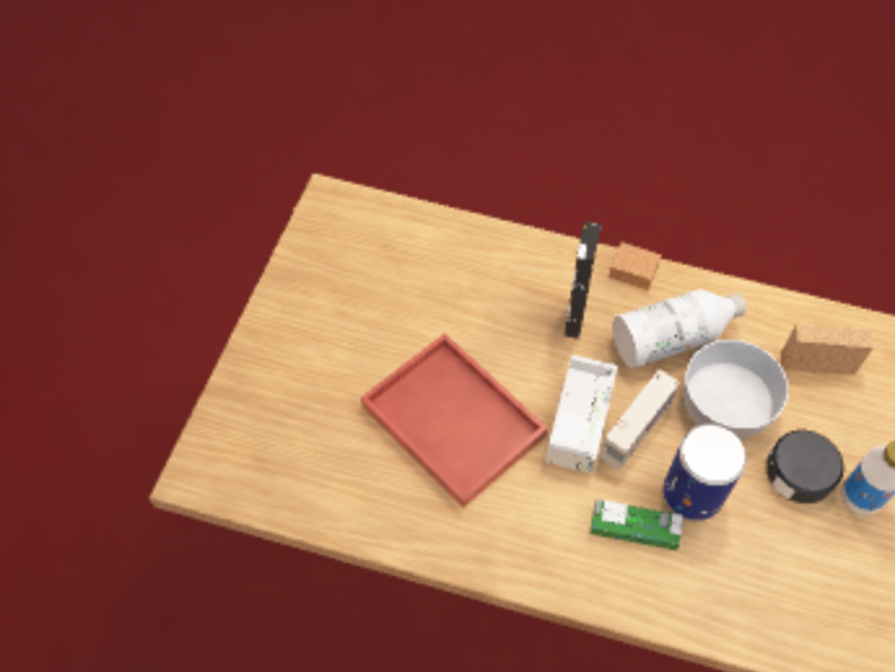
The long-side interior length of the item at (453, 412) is 17.2 centimetres.
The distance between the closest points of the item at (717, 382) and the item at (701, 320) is 1.1 centimetres.
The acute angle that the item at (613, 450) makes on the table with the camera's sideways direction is 51°.
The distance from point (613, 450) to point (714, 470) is 13.3 centimetres.
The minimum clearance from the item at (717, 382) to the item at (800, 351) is 2.7 centimetres.
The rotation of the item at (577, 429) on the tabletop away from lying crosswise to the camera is 74°.
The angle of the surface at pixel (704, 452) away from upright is 90°.
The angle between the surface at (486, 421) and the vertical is 90°.
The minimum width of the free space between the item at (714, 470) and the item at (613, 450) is 4.8 centimetres.
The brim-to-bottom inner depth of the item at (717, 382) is 4.3 centimetres.
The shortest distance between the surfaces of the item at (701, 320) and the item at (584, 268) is 3.8 centimetres.
